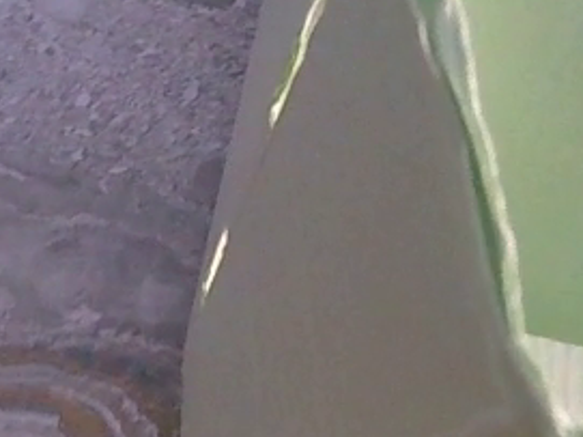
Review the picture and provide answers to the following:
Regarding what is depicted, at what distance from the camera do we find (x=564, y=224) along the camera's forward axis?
0.248 feet

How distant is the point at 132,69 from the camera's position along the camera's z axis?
0.596 feet

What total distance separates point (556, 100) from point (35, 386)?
103 mm

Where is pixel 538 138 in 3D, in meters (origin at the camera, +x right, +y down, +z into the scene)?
(0.020, -0.006, 0.072)

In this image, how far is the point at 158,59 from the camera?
0.185 m

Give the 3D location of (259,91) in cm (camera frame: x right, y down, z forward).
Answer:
(-0.7, -2.6, 18.2)

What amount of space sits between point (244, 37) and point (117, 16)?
1.11 inches

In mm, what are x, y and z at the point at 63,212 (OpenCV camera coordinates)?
(-43, -1, 159)

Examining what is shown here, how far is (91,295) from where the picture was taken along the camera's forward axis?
0.498 ft

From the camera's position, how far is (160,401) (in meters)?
0.145

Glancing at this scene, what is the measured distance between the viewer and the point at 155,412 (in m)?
0.144

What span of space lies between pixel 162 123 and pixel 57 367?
0.189 ft

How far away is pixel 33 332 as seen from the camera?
145mm

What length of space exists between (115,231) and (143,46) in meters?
0.047

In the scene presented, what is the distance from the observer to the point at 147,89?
7.09 inches

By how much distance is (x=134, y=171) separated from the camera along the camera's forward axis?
168mm
